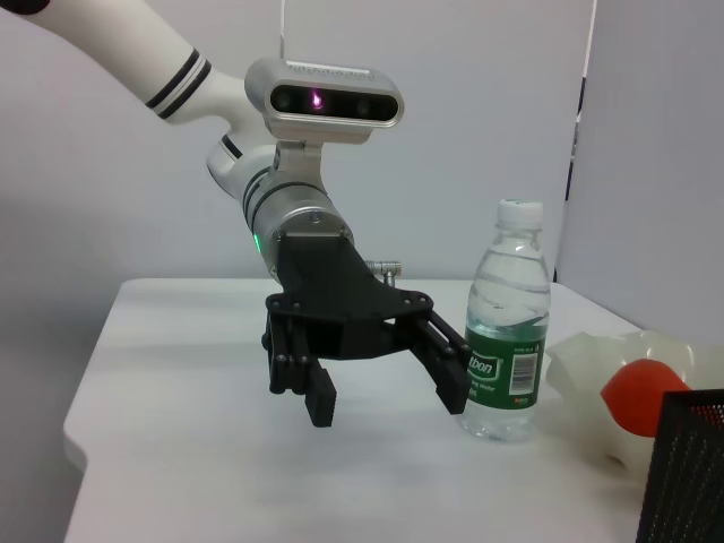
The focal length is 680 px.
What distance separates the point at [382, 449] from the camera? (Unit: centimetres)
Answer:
~49.6 cm
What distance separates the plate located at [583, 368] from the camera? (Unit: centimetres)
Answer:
~57.2 cm
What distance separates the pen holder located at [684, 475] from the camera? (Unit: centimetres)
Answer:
~33.5 cm
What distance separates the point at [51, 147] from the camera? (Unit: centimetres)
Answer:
~83.5 cm
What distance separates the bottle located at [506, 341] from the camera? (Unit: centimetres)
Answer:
~49.4 cm
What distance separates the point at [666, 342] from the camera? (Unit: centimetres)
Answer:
~60.8 cm
